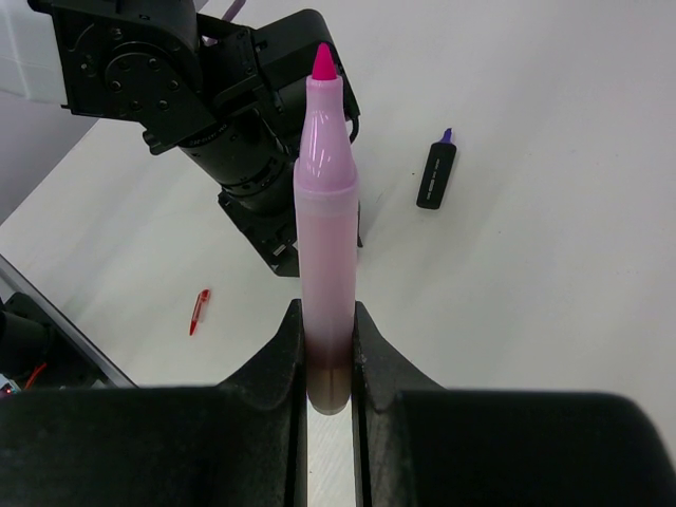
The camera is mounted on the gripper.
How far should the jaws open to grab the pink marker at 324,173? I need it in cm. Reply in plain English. The real-world width of the pink marker at 324,173 is close to 1.4 cm.
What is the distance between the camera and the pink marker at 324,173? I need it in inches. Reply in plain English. The pink marker at 324,173 lies at roughly 3.3 in from the camera.
